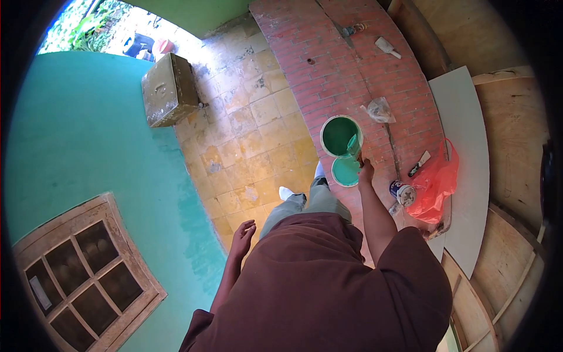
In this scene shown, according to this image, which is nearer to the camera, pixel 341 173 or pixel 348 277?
pixel 348 277

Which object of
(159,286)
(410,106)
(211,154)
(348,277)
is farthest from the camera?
(211,154)

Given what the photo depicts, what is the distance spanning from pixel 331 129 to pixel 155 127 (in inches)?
56.89

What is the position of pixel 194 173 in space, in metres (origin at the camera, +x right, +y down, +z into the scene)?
(-0.815, -0.107, 1.584)

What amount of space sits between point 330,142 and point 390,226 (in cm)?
62.2

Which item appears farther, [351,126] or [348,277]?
[351,126]

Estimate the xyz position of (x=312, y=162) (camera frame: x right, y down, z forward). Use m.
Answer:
(0.247, -0.170, 1.347)

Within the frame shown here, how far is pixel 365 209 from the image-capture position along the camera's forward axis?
49.8 cm

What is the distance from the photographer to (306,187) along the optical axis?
1.41 m

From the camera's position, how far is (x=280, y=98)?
1.24m

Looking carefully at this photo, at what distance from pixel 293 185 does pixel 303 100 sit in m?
0.72

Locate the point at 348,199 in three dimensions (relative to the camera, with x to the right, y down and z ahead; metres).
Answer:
(0.396, 0.086, 0.980)

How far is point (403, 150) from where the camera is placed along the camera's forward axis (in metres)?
0.81

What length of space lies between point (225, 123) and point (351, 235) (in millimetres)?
1322

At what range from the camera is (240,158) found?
145.0cm

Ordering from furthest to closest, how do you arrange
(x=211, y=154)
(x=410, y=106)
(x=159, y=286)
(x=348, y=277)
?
1. (x=211, y=154)
2. (x=159, y=286)
3. (x=410, y=106)
4. (x=348, y=277)

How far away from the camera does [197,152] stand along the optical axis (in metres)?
1.52

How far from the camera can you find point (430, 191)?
2.427 feet

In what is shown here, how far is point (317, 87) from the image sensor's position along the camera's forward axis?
2.699 feet

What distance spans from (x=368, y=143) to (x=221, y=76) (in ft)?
4.21

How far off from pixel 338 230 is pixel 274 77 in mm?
1217

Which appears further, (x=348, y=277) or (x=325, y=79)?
(x=325, y=79)

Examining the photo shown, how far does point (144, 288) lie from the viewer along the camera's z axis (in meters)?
0.76
